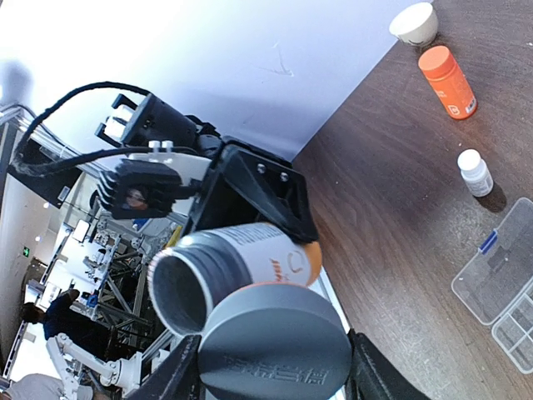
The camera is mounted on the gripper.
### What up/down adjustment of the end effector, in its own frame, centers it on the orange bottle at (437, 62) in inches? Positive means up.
5.1

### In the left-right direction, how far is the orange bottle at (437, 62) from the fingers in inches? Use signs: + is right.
8.6

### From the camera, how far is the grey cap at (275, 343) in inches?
3.0

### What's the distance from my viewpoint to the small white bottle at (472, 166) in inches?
10.1

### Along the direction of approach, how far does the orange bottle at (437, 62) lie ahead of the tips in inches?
11.2

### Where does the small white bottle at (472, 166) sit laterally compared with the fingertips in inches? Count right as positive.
8.7

